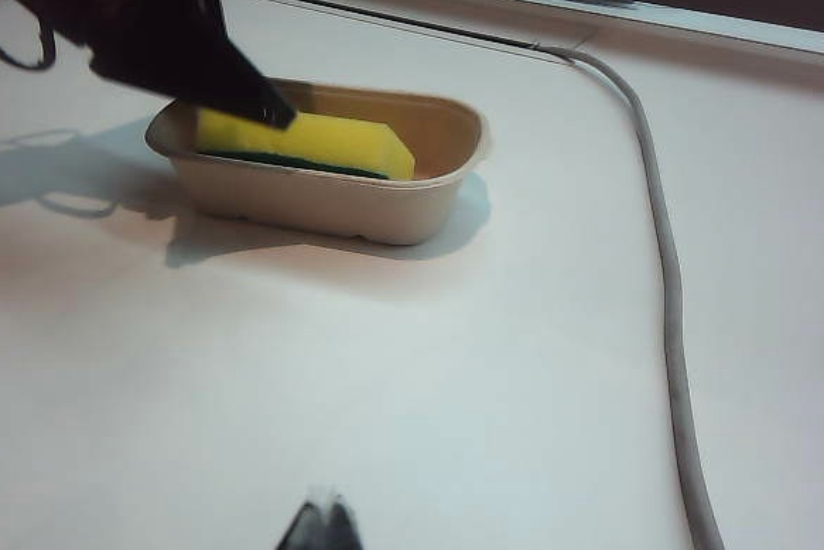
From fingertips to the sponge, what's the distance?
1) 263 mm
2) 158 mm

1) 263 mm

